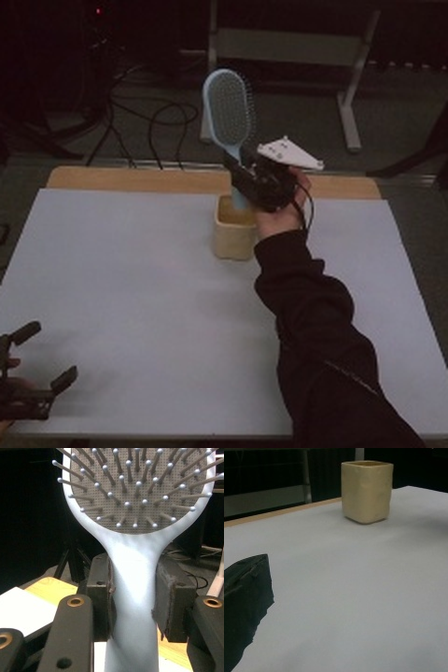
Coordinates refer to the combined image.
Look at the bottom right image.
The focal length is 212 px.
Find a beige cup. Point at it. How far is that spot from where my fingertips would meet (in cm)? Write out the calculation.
Where the fingertips would meet: pixel (373, 569), depth ≈ 11.4 cm
Beige cup: pixel (366, 491), depth ≈ 39.6 cm
Ahead = object depth - fingertip depth = 39.6 - 11.4 = 28.2 cm
Right of the fingertips ≈ 1.1 cm
Down from the fingertips ≈ -12.7 cm
Total distance = √(ahead² + right² + down²) = √(28.2² + 1.1² + (-12.7)²) = 30.9 cm
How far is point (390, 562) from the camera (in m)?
0.30
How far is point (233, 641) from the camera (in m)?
0.07
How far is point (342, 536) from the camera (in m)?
0.38
